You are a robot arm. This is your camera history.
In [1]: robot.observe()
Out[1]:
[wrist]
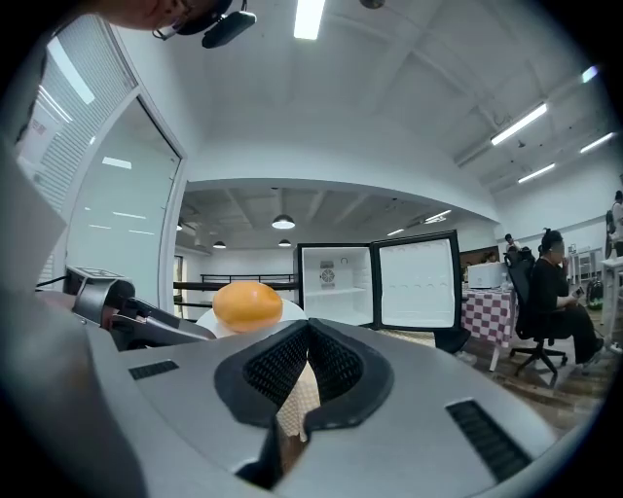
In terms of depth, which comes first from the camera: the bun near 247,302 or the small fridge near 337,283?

The bun is in front.

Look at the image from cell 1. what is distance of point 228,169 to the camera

That's 144 centimetres.

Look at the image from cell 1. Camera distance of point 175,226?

Roughly 119 centimetres from the viewpoint.

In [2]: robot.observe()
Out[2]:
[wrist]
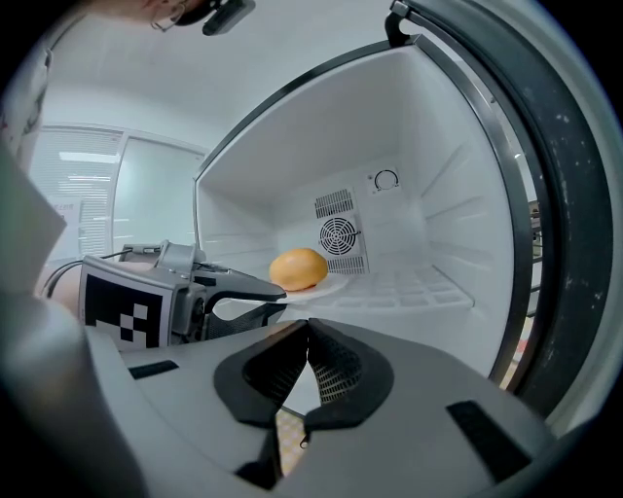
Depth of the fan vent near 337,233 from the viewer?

Around 32 centimetres.

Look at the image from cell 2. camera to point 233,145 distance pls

Maybe 17 centimetres.

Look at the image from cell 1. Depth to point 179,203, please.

122 centimetres, roughly.

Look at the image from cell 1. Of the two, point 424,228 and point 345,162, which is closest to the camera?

Looks like point 345,162.

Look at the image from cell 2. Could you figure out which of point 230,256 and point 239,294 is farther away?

My answer is point 230,256.

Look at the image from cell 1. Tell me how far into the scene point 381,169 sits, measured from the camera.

About 166 centimetres.

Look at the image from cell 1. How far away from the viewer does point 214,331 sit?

I'd say 14 centimetres.

